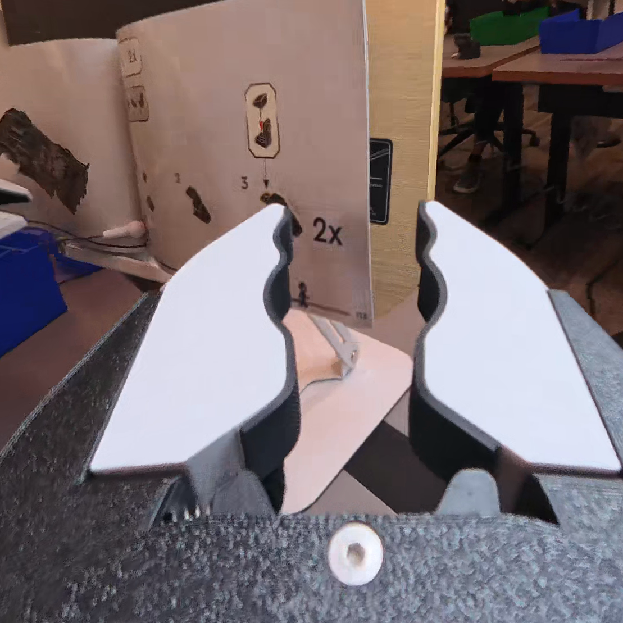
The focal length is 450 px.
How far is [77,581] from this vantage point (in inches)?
2.21

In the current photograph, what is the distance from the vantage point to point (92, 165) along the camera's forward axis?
274mm

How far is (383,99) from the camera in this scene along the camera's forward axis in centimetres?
18.5

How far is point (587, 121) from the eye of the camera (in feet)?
5.87

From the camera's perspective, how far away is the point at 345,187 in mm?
162

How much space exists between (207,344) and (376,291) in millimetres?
149

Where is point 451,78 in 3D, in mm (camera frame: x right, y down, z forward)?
(517, -854, 1483)

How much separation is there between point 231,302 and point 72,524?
4.2cm

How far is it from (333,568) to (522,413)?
35 mm

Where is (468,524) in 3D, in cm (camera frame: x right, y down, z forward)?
(1.9, 2.4, 5.5)

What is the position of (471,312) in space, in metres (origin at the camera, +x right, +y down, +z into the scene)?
(0.032, -0.001, 0.086)

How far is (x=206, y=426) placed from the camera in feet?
0.24

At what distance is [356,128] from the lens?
0.15 m

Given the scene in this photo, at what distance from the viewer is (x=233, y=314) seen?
90mm

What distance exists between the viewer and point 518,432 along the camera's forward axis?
0.221 ft
